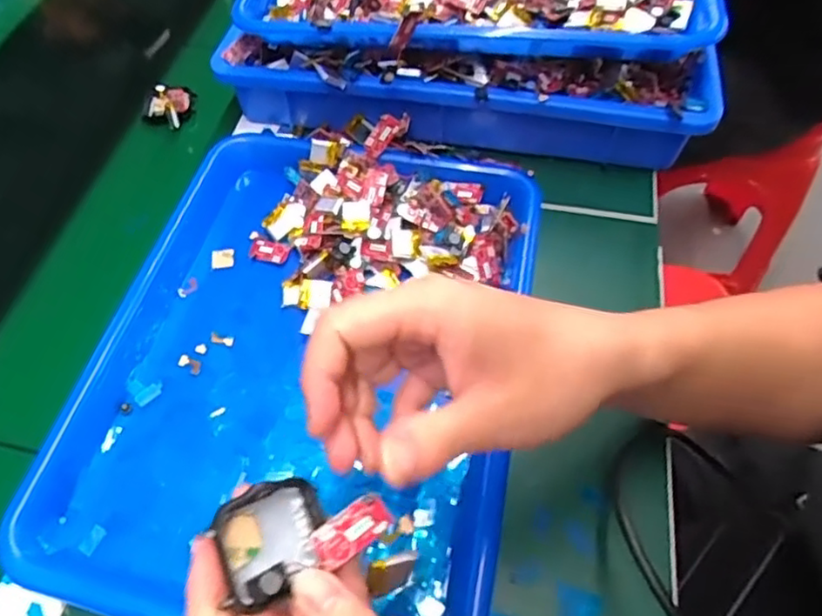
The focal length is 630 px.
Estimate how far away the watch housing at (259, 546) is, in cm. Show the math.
Edges: (259, 482), (259, 613)
Real size ≈ 4.7 cm
Size in the image = 613 − 482 = 131 px
Depth = focal length × real size ÷ size in the image = 630 × 4.7 ÷ 131 = 22.6 cm
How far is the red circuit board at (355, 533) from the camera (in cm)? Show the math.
Edges: (315, 563), (387, 509)
Real size ≈ 3.3 cm
Size in the image = √((387 − 315)² + (563 − 509)²) = 90 px
Depth = focal length × real size ÷ size in the image = 630 × 3.3 ÷ 90 = 23.1 cm
